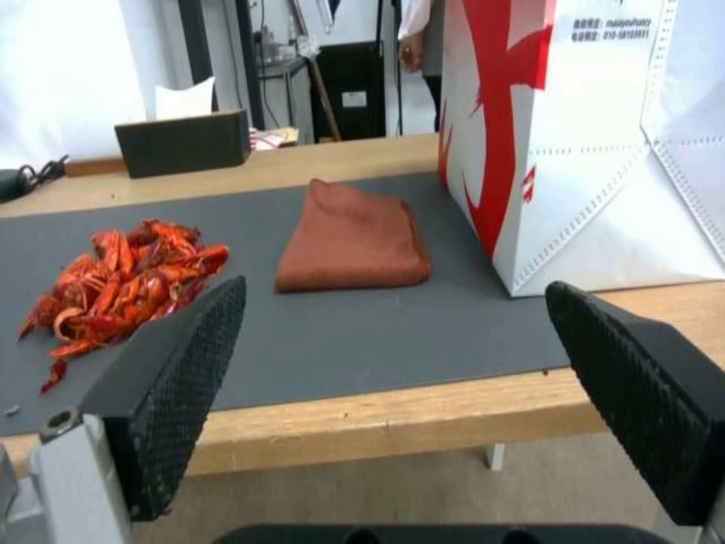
Question: How far does the camera sit from the towel at (350, 242) in m?
Answer: 0.393 m

Question: Depth-wise, the spot at pixel (146, 250) or the bag at (574, 135): which comes first?
Answer: the bag at (574, 135)

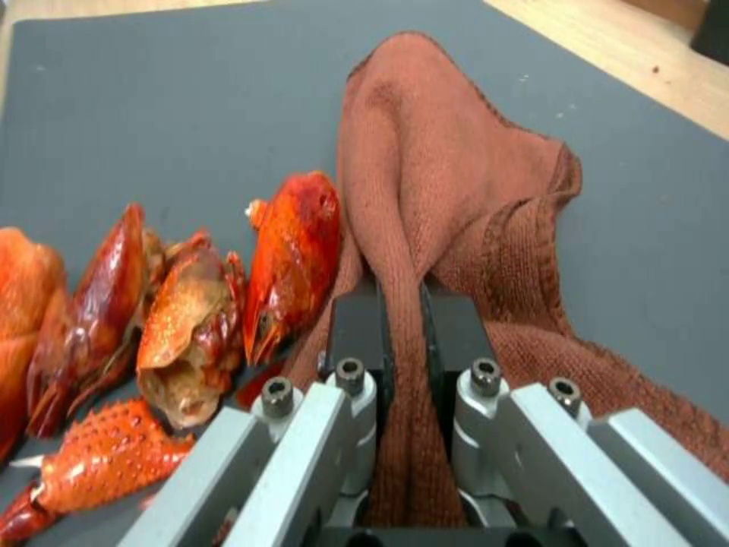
Question: How far does the camera sit from the spot at pixel (439, 143) in m?
Answer: 0.136 m

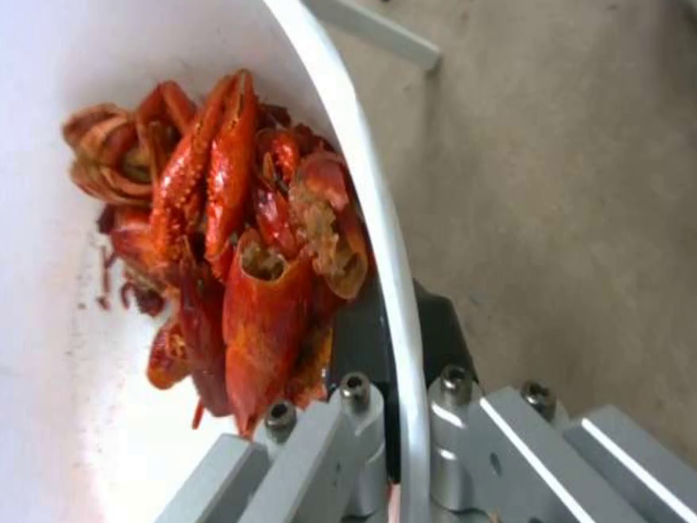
Question: How far does the camera sit from the spot at pixel (500, 91) in m?
Answer: 1.103 m

